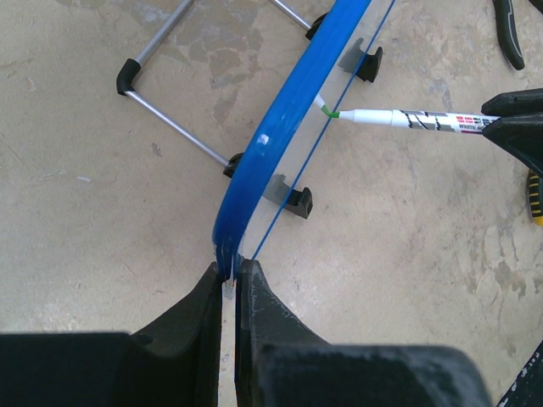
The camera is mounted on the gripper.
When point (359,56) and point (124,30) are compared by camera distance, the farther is point (359,56).
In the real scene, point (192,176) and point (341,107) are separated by 153 mm, point to point.
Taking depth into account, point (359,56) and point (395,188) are 129 mm apart.
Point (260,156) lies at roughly 102 mm from the camera.
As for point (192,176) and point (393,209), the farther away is point (393,209).
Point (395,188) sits 343 mm from the camera.
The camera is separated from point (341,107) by 333 mm.
